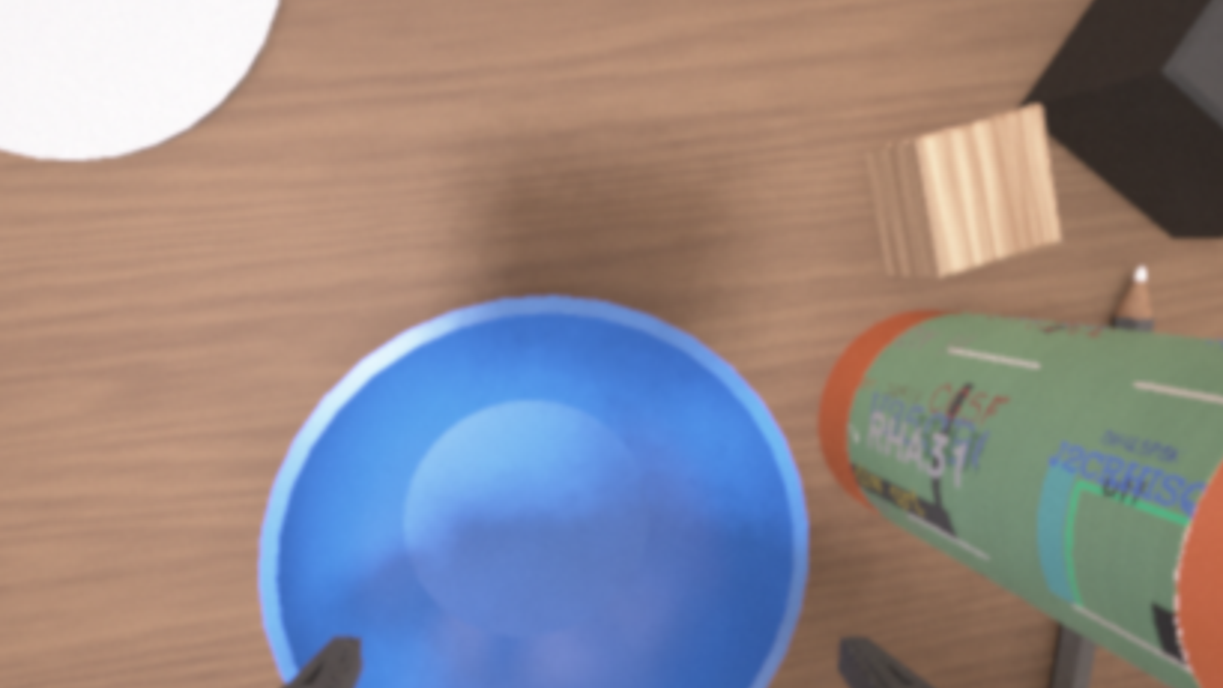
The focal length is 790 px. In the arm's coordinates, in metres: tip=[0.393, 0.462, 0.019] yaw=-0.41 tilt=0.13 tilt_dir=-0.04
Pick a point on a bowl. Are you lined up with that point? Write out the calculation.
Bowl: pixel (539, 557)
Where the gripper would land: (554, 538)
Offset right in the image ~ -0.003 m
Offset up in the image ~ -0.005 m
Image right, in the arm's axes = (cos(yaw), sin(yaw)) = (cos(-0.41), sin(-0.41)) = (0.917, -0.399)
Image up, in the arm's axes = (-sin(yaw), cos(yaw)) = (0.399, 0.917)
Move = offset right * image right + offset up * image up = -0.003 * (0.917, -0.399) + (-0.005) * (0.399, 0.917) = (-0.005, -0.003) m
Goal = tip + move = (0.393, 0.462) + (-0.005, -0.003) = (0.388, 0.459) m
Length of the move = sqrt((-0.005)**2 + (-0.003)**2) = 0.006 m
Lined up (within 0.02 m)? 0.006 < 0.02, so yes
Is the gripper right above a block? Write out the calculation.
Block: pixel (964, 195)
Where the gripper would land: (554, 538)
Offset right in the image ~ 0.087 m
Offset up in the image ~ 0.081 m
Image right, in the arm's axes = (cos(yaw), sin(yaw)) = (cos(-0.41), sin(-0.41)) = (0.917, -0.399)
Image up, in the arm's axes = (-sin(yaw), cos(yaw)) = (0.399, 0.917)
Move = offset right * image right + offset up * image up = 0.087 * (0.917, -0.399) + 0.081 * (0.399, 0.917) = (0.112, 0.040) m
Goal = tip + move = (0.393, 0.462) + (0.112, 0.040) = (0.505, 0.502) m
Length of the move = sqrt(0.112**2 + 0.040**2) = 0.119 m
Lined up (within 0.02 m)? 0.119 >= 0.02, so no
